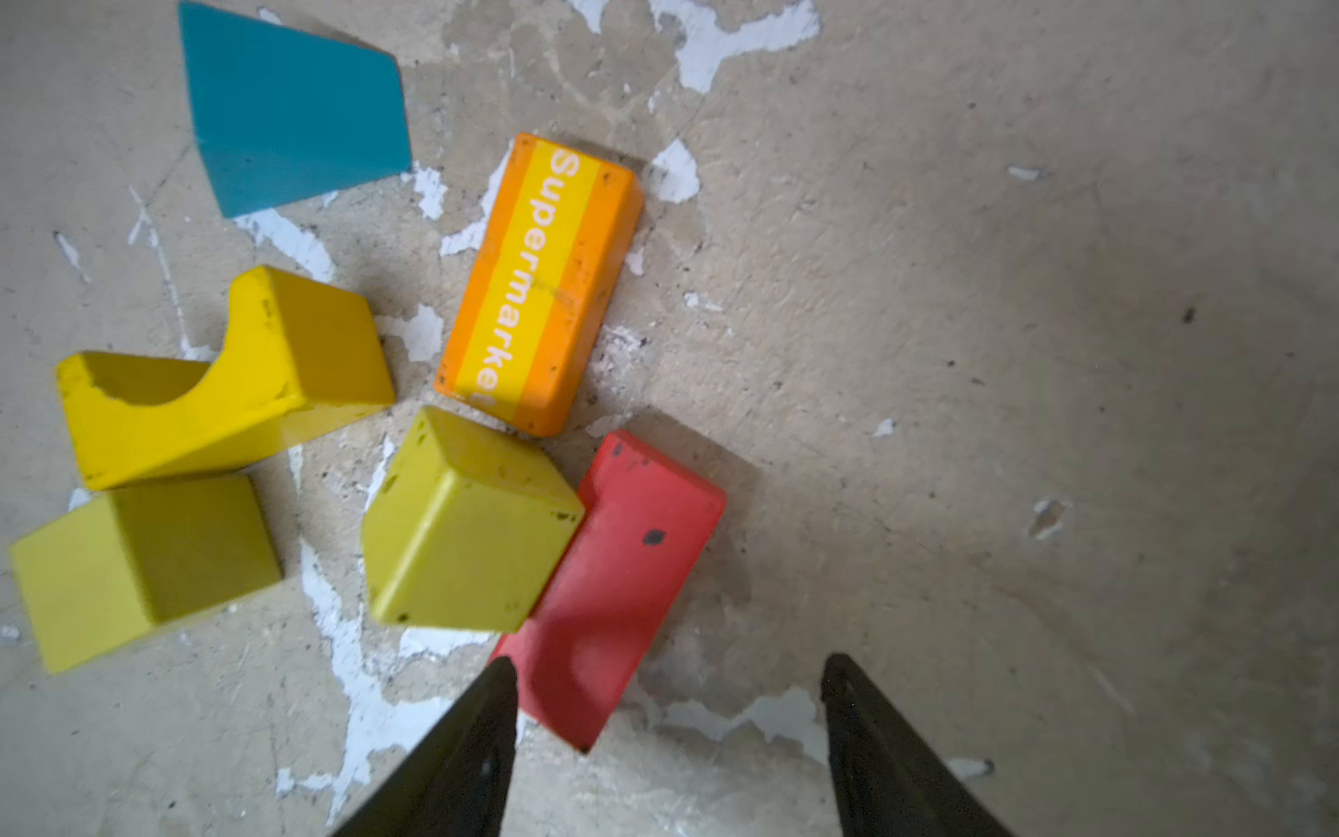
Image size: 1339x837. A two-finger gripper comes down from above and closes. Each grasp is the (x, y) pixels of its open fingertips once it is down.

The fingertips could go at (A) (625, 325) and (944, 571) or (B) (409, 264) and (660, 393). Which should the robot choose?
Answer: B

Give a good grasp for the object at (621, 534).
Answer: [[408, 414], [755, 531]]

